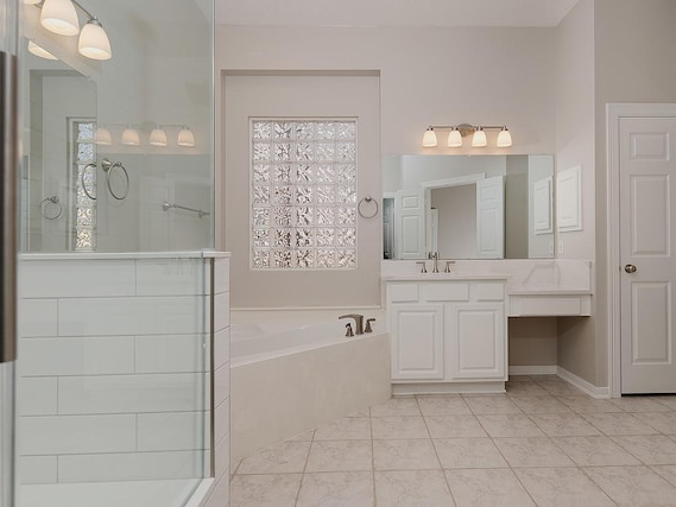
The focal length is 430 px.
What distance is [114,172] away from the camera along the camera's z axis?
1.34 meters

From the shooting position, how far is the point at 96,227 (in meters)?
1.26

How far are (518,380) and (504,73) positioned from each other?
8.43ft

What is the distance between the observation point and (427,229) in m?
3.68

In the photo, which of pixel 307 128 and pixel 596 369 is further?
pixel 307 128

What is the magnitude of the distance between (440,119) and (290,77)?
1.33m

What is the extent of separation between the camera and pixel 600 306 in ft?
10.2

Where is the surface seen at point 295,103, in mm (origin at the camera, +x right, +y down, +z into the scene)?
(-370, -1294, 3730)

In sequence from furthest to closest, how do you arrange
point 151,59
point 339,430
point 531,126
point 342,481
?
point 531,126, point 339,430, point 342,481, point 151,59

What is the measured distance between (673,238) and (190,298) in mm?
3306

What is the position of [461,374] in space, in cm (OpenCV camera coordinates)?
(89, 87, 311)

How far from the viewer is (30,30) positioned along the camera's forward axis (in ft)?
3.15

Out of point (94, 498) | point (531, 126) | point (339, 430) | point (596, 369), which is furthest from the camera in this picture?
point (531, 126)

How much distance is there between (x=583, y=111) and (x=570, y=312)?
1.51 metres

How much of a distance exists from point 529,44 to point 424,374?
2.89 metres

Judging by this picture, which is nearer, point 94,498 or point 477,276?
point 94,498

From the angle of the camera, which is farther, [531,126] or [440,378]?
[531,126]

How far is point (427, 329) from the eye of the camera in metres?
3.10

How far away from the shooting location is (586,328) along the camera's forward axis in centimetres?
323

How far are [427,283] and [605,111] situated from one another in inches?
69.6

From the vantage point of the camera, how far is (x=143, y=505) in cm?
117

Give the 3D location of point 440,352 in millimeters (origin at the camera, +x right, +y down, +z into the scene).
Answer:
(733, 707, 3099)

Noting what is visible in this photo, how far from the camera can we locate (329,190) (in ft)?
12.4
